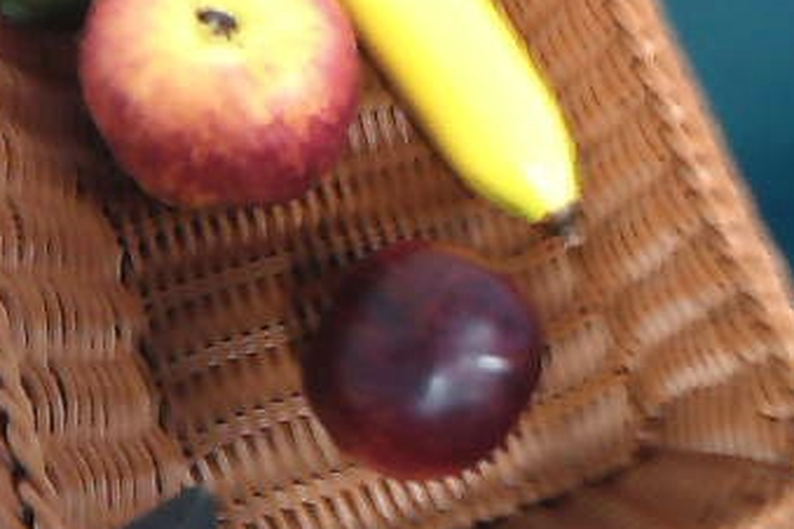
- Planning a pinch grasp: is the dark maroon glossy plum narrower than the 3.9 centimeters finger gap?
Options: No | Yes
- No
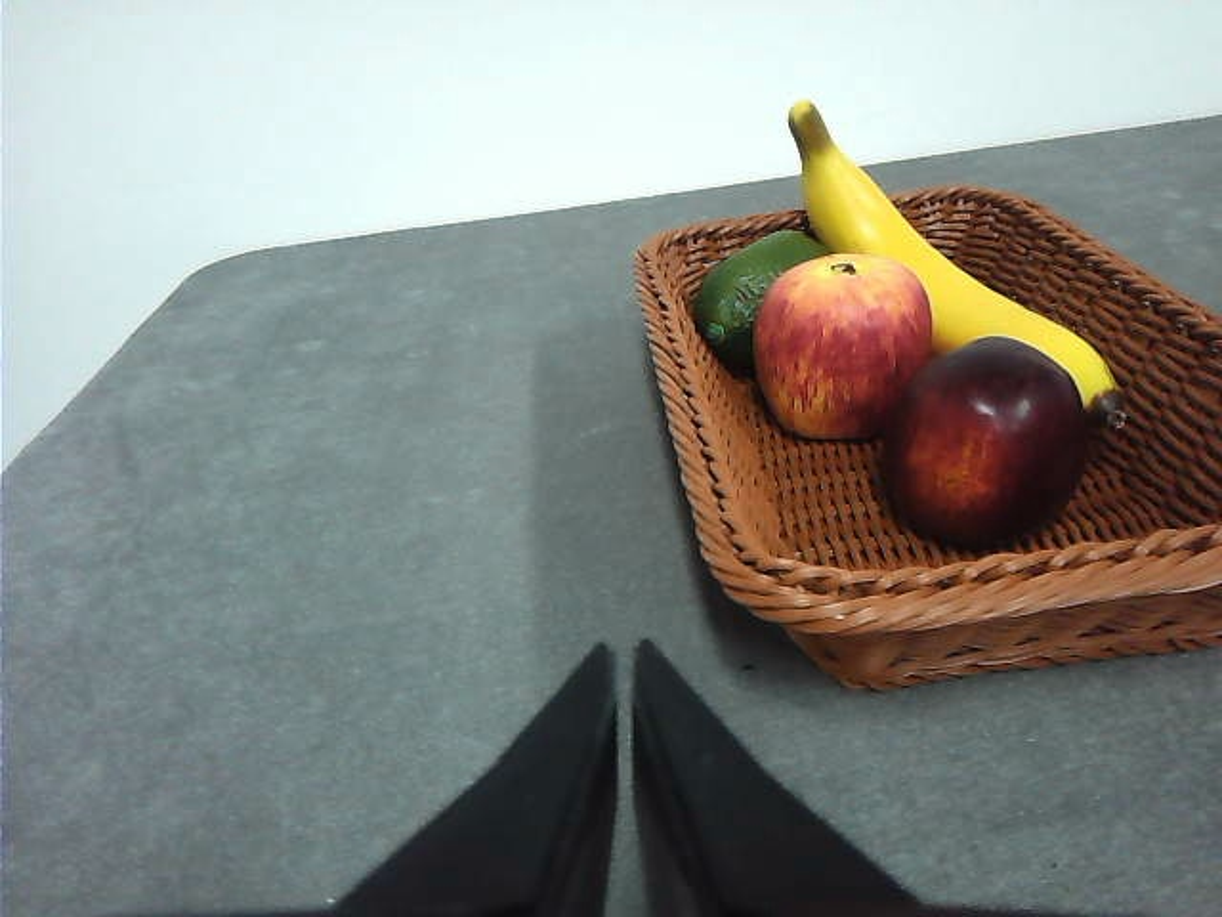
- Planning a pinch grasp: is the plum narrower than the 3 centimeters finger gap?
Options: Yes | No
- No
